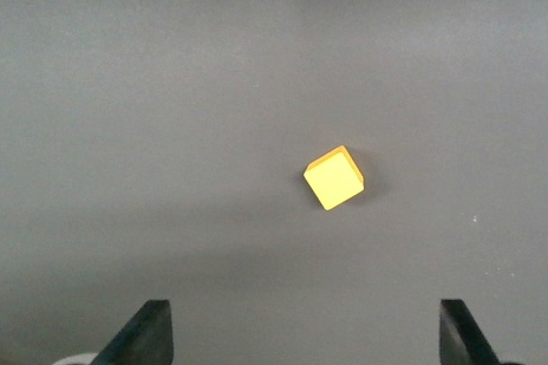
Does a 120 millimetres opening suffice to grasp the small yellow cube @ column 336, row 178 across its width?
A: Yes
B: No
A
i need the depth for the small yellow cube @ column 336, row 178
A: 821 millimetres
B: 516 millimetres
B
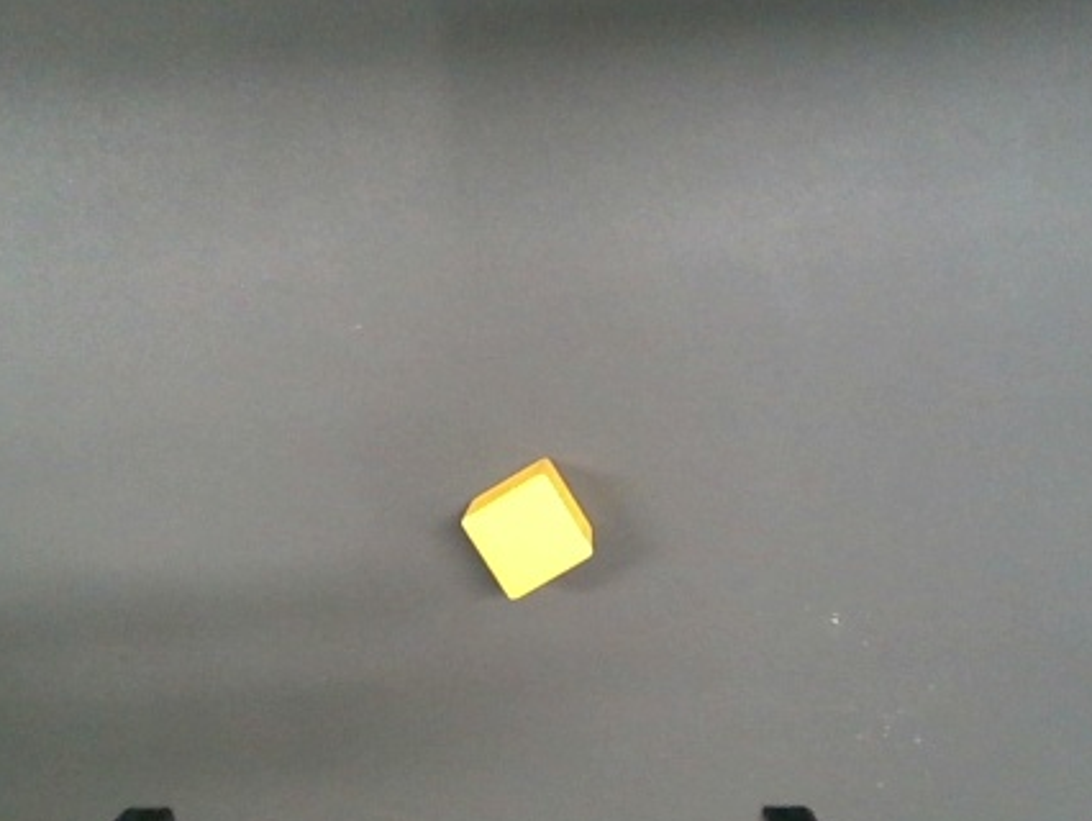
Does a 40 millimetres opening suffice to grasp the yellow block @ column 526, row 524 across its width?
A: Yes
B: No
B
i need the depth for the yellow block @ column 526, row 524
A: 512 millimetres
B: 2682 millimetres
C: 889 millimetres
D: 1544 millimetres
A
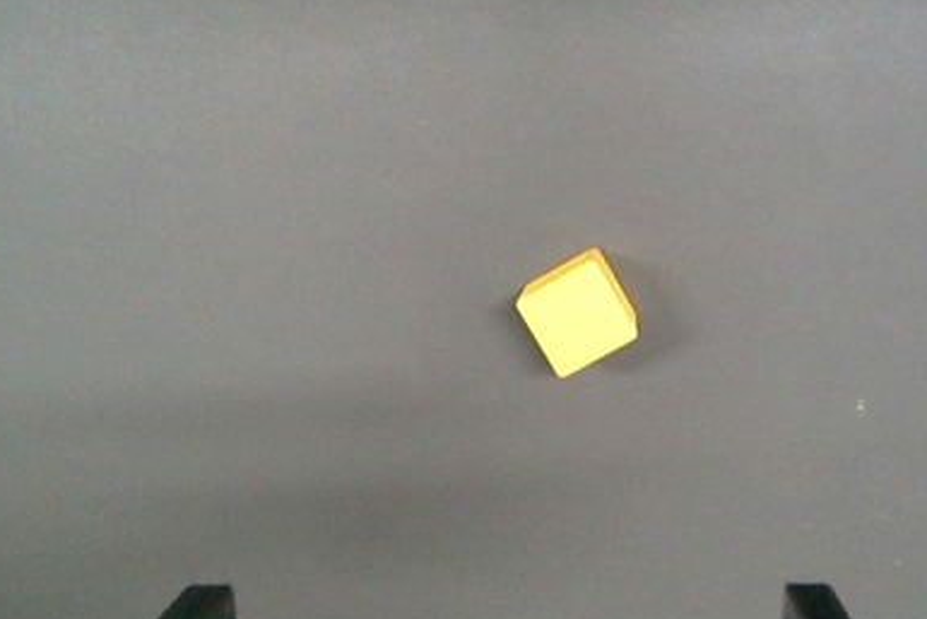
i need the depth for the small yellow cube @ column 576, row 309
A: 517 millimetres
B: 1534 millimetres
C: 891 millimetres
A
